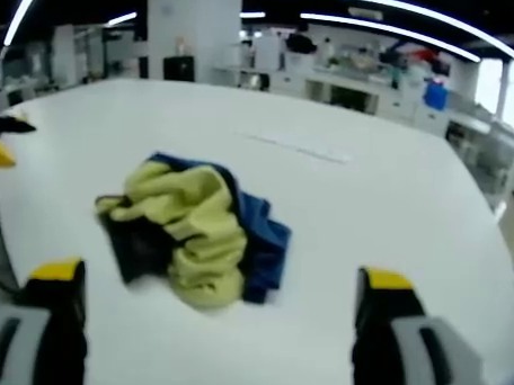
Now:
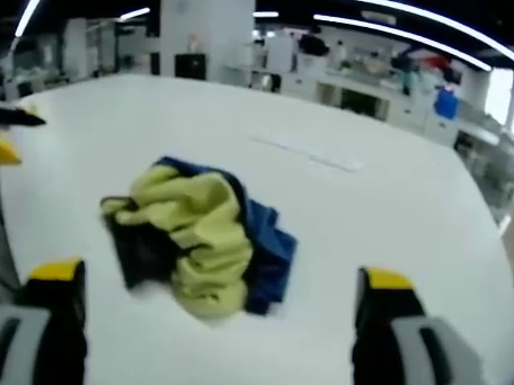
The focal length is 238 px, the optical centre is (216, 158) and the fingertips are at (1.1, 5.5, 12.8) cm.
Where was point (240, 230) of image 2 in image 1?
[233, 219]
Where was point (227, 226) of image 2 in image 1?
[220, 216]
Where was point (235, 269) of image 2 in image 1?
[230, 258]
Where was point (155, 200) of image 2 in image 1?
[148, 195]
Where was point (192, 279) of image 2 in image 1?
[188, 270]
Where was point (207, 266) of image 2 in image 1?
[203, 255]
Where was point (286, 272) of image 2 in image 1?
[282, 260]
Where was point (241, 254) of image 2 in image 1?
[235, 244]
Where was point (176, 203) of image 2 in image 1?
[169, 196]
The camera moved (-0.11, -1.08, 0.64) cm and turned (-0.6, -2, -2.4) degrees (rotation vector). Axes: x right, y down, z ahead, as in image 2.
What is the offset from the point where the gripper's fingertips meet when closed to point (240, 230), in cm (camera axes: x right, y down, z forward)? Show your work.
In image 1: (233, 219)
Lens distortion: small
With the camera's turn undone = (233, 219) rotated by (0.6, 2, 2.4) degrees = (239, 217)
Disparity in y = 217 - 230 = -13 px
Pixels from centre = 217 - 158 = 59 px
Depth = (focal length * move down - pixels from centre * move ahead) / disparity = (238 * (-1.08) - 59 * 0.64) / (-13) = (-257.04 - 37.76) / (-13) = -294.8 / (-13) = 22.7 cm
Right of the camera ≈ 2.4 cm
Down from the camera ≈ 7.1 cm
Offset = (right, down, depth) - fingertips = (2.4, 7.1, 22.7) - (1.1, 5.5, 12.8) = (1.3, 1.6, 9.9) cm
Would the fingertips close on that exact spot? no
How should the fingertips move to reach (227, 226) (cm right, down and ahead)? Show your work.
In image 1: (220, 216)
Lens distortion: too large to triangulate
Depth ≈ 22.4 cm
Right of the camera ≈ 1.1 cm
Down from the camera ≈ 6.7 cm
Offset = (right, down, depth) - fingertips = (1.1, 6.7, 22.4) - (1.1, 5.5, 12.8) = (0.0, 1.2, 9.6) cm
Would the fingertips close on that exact spot? no
